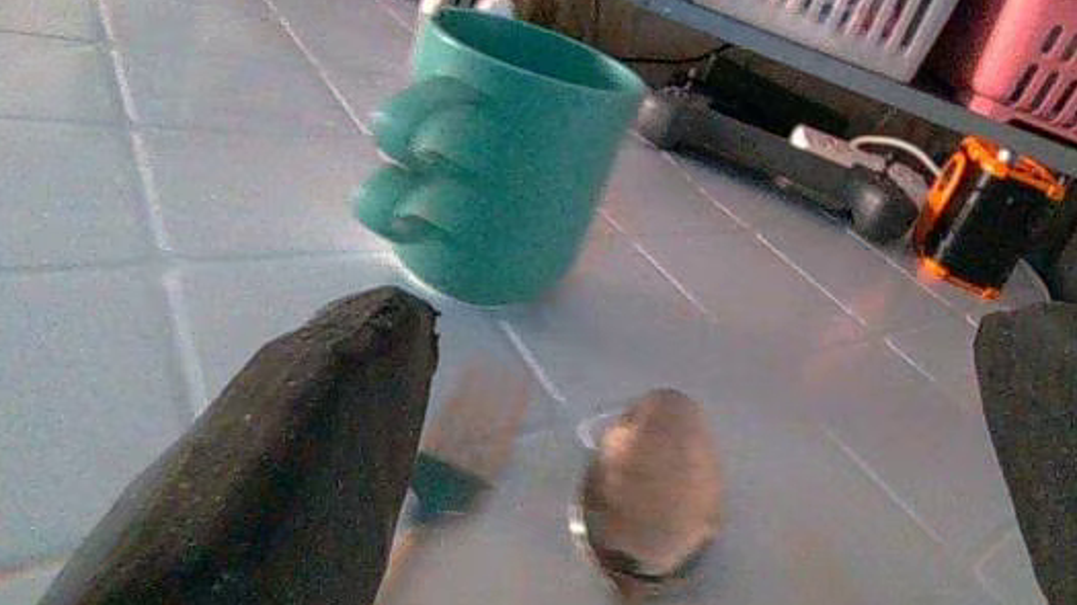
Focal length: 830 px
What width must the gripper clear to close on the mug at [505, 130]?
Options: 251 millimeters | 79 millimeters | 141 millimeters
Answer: 79 millimeters
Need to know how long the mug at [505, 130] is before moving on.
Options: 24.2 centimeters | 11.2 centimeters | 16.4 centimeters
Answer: 11.2 centimeters
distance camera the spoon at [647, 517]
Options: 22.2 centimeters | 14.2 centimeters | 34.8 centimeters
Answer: 22.2 centimeters
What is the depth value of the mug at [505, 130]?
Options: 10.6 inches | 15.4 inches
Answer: 10.6 inches
